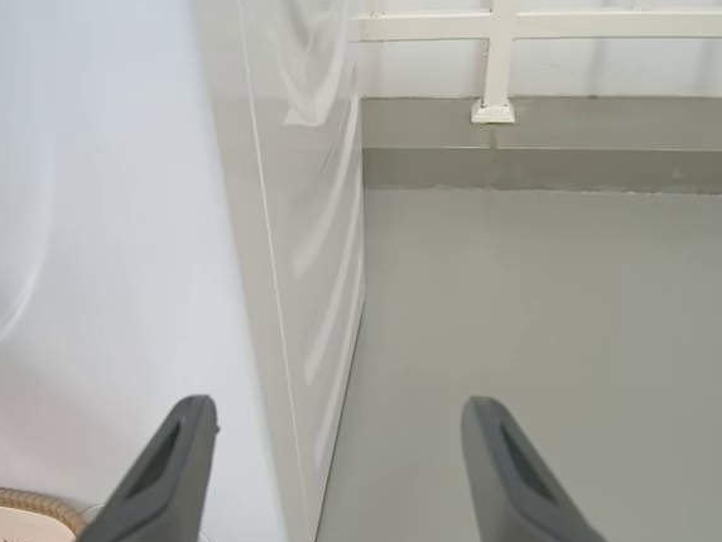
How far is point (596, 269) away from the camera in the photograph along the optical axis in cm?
91.7

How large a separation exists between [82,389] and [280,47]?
0.225m

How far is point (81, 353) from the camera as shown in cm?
33.3

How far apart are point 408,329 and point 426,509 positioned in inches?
11.10

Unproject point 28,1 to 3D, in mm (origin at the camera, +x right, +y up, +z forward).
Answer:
(-134, 108, 256)

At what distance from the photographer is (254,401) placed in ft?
1.116

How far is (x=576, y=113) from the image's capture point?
1221 millimetres

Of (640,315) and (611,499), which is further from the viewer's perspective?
(640,315)

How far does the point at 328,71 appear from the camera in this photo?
0.512 metres

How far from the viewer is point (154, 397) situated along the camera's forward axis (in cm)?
34.5

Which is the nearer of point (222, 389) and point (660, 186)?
point (222, 389)

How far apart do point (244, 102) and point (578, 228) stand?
829 mm

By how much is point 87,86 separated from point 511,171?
0.934 m

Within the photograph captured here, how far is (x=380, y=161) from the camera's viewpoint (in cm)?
113.2

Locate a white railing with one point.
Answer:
(646, 24)

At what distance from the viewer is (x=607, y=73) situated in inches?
50.06

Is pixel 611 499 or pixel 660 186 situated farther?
pixel 660 186

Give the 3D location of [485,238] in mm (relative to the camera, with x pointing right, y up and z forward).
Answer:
(191, 49, 1005)
